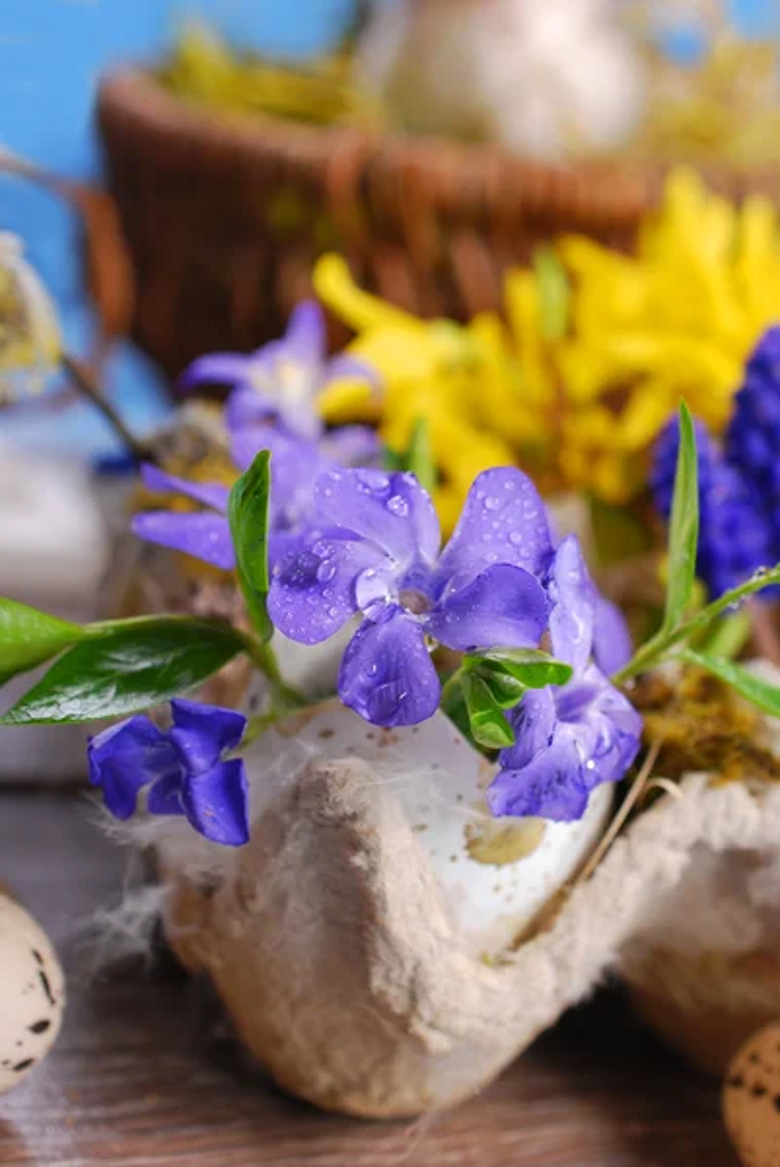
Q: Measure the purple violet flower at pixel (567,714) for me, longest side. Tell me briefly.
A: 3.7 cm or so.
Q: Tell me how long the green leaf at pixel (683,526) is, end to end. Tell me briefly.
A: That's around 3.1 cm.
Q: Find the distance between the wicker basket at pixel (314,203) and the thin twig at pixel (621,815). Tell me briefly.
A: Estimated: 23.8 cm.
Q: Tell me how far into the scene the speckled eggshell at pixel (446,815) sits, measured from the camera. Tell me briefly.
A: Estimated at 27.5 cm.
